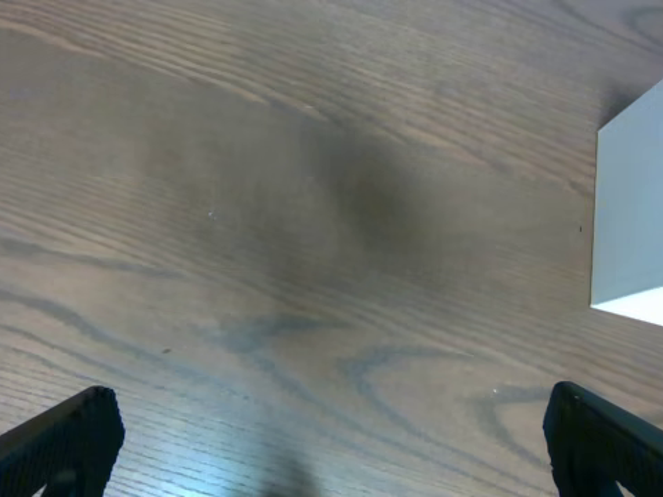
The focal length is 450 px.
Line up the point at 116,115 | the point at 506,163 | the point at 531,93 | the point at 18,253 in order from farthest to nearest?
the point at 531,93 > the point at 506,163 > the point at 116,115 > the point at 18,253

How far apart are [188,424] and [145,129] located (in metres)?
0.26

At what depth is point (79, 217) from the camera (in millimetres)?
366

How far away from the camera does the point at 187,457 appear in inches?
12.83

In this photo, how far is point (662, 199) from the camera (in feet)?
1.15

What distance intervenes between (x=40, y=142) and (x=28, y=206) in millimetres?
59

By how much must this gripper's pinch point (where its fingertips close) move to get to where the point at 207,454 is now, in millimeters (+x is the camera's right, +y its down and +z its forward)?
(-89, 119, 233)

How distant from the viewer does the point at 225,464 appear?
328 millimetres

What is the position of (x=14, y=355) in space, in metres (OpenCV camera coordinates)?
(-0.238, 0.080, 0.329)

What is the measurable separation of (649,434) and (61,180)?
421 mm

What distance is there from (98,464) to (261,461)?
0.27 metres

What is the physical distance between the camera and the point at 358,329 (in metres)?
0.37

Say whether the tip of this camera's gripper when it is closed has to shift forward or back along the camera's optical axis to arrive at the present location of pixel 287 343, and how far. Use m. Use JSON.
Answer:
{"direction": "forward", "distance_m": 0.264}

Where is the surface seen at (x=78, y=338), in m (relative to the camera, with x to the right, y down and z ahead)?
(-0.195, 0.069, 0.339)

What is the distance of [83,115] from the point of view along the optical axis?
1.291 ft

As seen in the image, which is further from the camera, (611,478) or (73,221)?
(73,221)

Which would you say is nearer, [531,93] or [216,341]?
[216,341]

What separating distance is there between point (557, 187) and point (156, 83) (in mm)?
393

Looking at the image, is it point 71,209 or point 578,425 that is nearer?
point 578,425

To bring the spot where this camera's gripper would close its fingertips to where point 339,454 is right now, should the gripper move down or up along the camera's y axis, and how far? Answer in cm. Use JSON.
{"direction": "down", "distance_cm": 12.3}

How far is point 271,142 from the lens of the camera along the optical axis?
41.0 centimetres

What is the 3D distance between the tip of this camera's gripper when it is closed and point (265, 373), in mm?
267

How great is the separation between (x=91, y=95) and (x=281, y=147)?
0.18 m

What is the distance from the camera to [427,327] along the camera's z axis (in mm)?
378

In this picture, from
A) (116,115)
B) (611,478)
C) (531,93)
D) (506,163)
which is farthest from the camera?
(531,93)

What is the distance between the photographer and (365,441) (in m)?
0.34

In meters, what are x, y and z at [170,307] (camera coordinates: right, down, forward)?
(-0.129, 0.047, 0.355)
